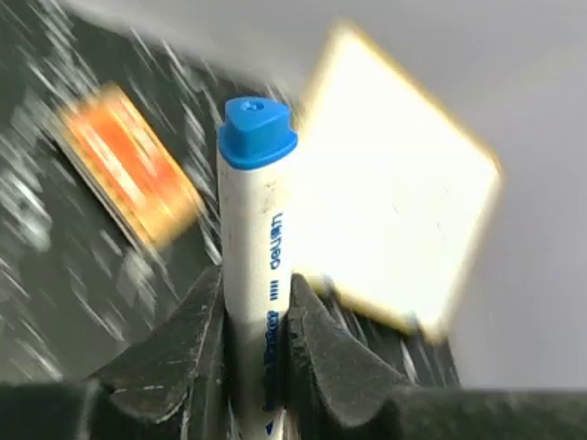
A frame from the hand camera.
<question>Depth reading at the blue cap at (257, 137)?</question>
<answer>about 8.6 centimeters</answer>
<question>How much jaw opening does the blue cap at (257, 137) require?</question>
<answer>about 1.2 centimeters</answer>
